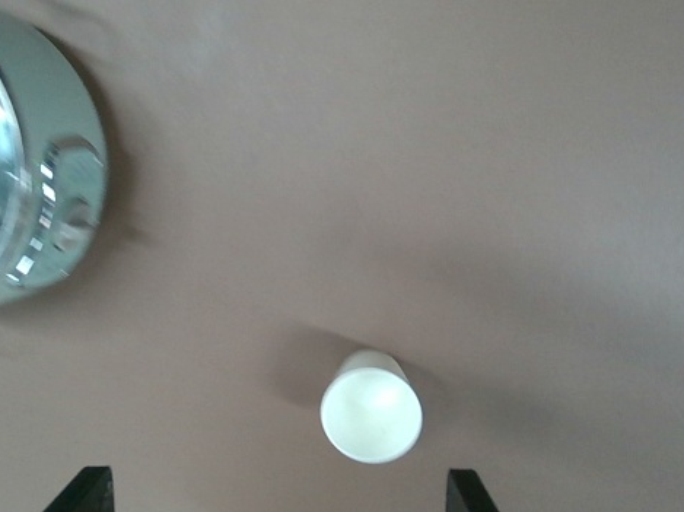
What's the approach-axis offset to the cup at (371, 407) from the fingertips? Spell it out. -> Twenty-eight centimetres.
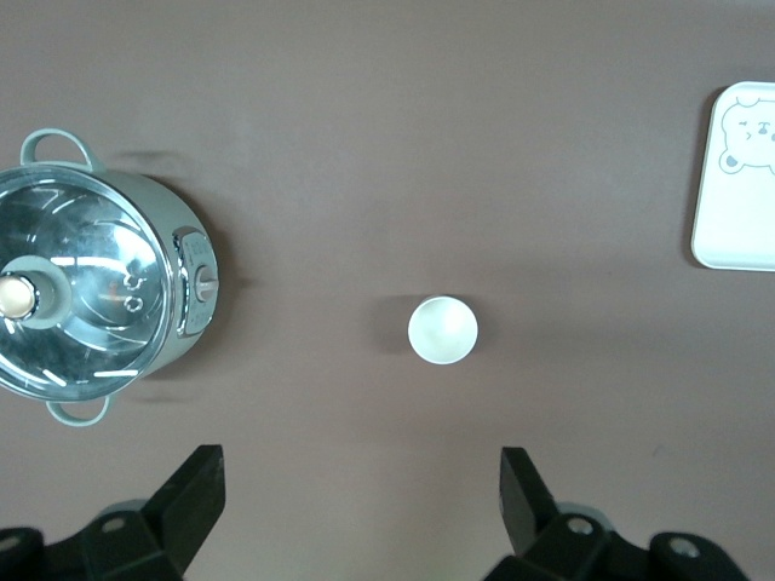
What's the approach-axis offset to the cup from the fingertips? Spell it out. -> Thirty-eight centimetres.
